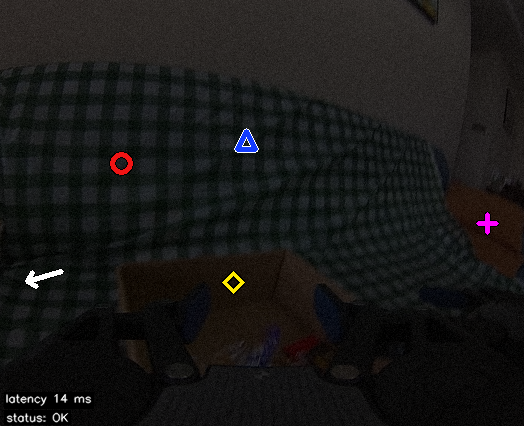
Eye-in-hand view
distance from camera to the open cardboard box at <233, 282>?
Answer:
44.5 centimetres.
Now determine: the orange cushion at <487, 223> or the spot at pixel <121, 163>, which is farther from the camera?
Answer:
The orange cushion at <487, 223> is deeper.
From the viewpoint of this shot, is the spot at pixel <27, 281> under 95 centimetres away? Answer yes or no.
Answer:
Yes
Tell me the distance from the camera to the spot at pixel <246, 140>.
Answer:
66.3 centimetres.
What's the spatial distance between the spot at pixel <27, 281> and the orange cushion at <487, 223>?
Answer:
I'd say 159.7 centimetres.
